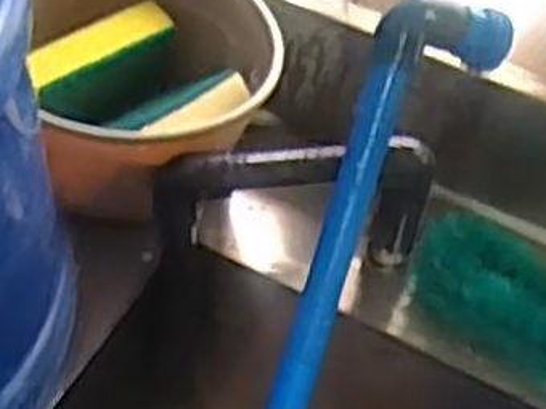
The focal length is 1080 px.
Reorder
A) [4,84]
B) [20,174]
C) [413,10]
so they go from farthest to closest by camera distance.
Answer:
1. [413,10]
2. [20,174]
3. [4,84]

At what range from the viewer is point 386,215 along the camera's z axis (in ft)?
2.053

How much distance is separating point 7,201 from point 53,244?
0.302ft

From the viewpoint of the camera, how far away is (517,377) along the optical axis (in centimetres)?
60.3

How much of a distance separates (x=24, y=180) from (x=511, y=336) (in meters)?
0.283

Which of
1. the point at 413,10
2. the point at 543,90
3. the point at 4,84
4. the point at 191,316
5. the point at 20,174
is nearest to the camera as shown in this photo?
the point at 4,84

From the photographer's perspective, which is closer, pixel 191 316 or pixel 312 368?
pixel 312 368

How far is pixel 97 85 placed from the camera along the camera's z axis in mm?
631

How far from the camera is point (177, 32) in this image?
2.179 feet

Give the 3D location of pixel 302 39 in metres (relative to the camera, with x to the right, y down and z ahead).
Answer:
(0.018, -0.101, 0.657)

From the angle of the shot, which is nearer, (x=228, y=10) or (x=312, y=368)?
(x=312, y=368)

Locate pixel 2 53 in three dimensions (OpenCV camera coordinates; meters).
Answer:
(-0.101, -0.056, 0.396)

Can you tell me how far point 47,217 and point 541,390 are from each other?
11.19 inches

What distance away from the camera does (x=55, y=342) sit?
528mm

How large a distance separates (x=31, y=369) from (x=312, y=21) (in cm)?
27.5

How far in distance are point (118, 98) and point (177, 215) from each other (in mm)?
98

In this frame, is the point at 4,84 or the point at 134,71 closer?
the point at 4,84

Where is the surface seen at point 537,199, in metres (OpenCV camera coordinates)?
(0.168, -0.003, 0.698)

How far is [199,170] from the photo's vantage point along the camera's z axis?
567 mm

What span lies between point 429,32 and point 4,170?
0.237 m

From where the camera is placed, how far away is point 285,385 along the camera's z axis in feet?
1.911

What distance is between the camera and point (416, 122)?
64.9 cm

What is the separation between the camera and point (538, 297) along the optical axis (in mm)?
605
